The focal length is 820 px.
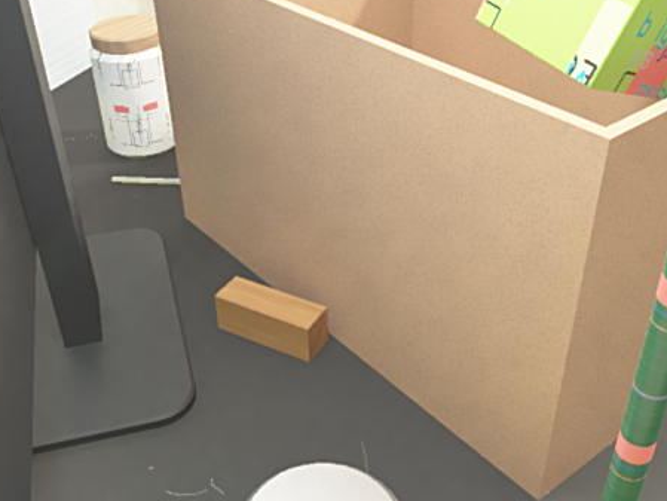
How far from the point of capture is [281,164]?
53.0cm

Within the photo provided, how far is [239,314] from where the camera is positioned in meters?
0.55

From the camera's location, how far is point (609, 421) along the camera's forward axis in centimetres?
46.3

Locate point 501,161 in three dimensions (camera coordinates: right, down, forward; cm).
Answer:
(7.6, -4.0, 37.3)

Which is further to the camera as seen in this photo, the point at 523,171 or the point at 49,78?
the point at 49,78

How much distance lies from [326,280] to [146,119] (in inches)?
12.07

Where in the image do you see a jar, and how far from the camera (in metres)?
[131, 85], 0.733 metres

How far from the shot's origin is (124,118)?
75.2 centimetres

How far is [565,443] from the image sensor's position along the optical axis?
435 mm

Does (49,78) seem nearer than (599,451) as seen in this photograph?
No

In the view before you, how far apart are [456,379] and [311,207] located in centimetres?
14.3

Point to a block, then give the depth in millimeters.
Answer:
(272, 318), 537 millimeters

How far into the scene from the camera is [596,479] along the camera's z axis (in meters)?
0.46

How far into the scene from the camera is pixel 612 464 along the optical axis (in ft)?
1.00

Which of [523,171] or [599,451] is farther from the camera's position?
[599,451]

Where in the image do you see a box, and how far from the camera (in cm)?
(629, 2), 36.4 cm

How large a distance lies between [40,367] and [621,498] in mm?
371

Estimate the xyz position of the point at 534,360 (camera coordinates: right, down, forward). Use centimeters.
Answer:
(9.9, 5.5, 40.7)

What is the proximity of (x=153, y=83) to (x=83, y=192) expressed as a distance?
0.385 ft

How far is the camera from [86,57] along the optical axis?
99.8 cm
